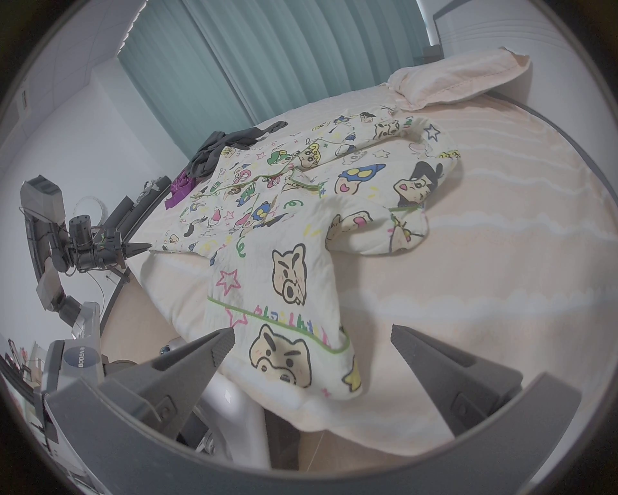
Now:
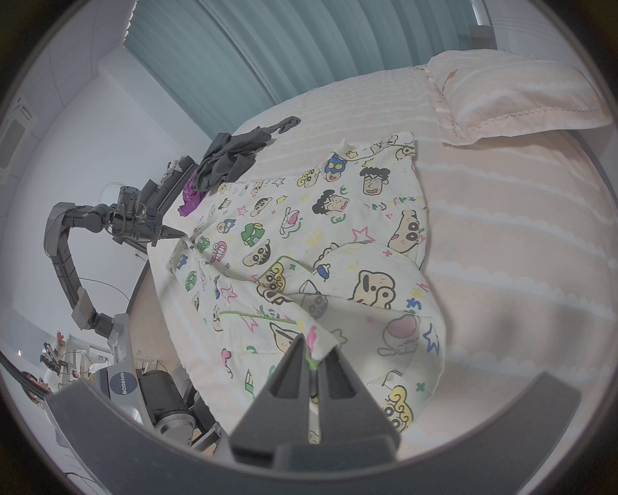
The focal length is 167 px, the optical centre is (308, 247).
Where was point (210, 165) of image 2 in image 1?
[206, 154]
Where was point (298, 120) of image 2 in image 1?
[286, 123]
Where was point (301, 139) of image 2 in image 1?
[293, 130]
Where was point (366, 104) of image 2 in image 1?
[342, 106]
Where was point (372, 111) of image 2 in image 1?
[348, 108]
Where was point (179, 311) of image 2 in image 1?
[170, 262]
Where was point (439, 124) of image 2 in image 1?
[398, 105]
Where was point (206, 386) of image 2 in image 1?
[205, 311]
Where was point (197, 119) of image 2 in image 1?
[178, 140]
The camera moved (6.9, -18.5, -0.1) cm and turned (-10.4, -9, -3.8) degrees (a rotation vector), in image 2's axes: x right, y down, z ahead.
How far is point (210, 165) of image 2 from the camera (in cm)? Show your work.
Same point in image 1: (206, 154)
Lens distortion: too large to triangulate
Depth by eye ≈ 53.0 cm
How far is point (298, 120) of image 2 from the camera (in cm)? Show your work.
Same point in image 1: (286, 123)
Lens distortion: too large to triangulate
Depth by eye ≈ 52.8 cm
